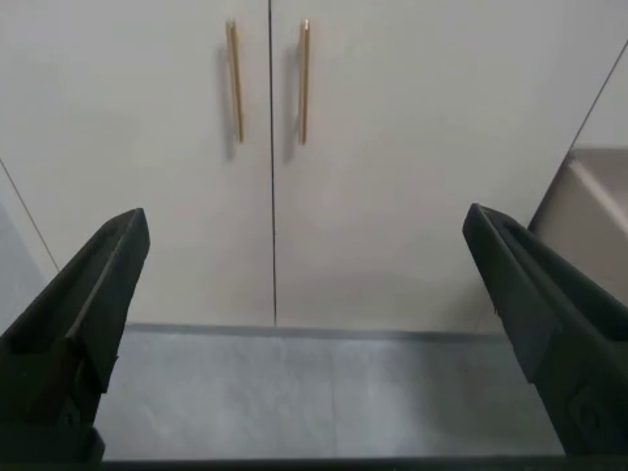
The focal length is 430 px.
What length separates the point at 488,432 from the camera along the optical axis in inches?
35.88

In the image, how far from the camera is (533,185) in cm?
67.8

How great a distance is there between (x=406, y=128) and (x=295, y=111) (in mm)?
156

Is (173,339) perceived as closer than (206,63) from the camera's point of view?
No

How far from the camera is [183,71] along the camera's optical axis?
53.2 centimetres

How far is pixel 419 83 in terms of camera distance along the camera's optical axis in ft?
1.835

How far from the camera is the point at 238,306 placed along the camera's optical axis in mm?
880

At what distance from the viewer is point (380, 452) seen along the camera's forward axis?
848 mm

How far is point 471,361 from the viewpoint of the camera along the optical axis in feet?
3.384

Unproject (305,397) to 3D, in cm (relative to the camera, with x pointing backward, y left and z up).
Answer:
(-94.6, 2.1, -35.9)

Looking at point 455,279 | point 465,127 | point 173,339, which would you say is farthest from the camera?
point 173,339

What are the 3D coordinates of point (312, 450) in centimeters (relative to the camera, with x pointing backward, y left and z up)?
(-84.1, 0.6, -42.7)

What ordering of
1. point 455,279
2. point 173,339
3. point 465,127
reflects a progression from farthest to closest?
point 173,339
point 455,279
point 465,127

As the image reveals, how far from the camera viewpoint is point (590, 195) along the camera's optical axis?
61.7 cm

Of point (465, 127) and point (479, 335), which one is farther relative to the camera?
point (479, 335)

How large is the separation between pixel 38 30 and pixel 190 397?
753 millimetres

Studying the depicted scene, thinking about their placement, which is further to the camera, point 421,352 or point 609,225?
point 421,352

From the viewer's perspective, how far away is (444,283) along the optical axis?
0.841 metres

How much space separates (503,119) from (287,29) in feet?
1.034

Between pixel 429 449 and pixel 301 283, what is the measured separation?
1.380ft

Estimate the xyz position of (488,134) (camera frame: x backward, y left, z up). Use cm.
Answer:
(-61.4, -24.0, 14.1)

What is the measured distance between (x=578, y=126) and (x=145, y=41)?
1.915 ft

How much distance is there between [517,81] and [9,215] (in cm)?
80.0
